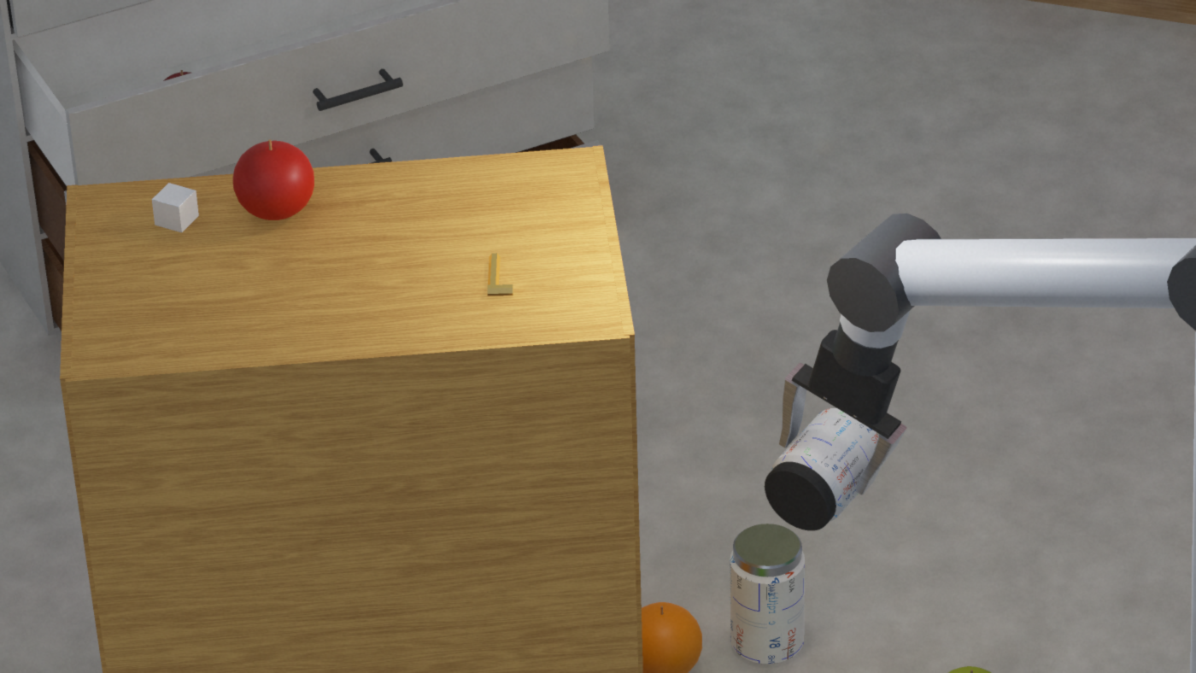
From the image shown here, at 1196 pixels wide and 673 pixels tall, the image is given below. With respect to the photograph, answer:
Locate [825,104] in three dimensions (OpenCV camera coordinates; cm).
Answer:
(29.1, -29.7, 470.4)

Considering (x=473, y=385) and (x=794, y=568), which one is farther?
(x=794, y=568)

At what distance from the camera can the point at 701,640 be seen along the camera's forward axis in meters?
3.831

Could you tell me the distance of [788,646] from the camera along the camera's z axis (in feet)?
12.640

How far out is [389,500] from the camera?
10.858ft

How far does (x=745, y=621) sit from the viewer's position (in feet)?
12.576

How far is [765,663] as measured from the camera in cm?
385.8

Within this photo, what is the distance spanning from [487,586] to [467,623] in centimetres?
4.7

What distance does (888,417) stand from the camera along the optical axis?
3470mm

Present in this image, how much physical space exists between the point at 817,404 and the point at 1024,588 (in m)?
0.385

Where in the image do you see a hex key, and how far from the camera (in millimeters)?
(495, 278), 3283 millimeters

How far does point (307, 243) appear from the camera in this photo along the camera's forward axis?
334.8 centimetres

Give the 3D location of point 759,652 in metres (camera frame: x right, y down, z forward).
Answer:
(0.169, 0.331, 3.849)

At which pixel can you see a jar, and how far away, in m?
[767, 593], 3.799 m

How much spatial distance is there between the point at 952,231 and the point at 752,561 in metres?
0.823

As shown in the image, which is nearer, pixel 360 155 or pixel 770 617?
pixel 770 617

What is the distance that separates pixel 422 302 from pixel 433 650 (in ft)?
1.167

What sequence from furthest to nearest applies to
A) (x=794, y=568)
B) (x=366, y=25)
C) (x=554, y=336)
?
(x=366, y=25)
(x=794, y=568)
(x=554, y=336)

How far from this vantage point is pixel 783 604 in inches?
150.09
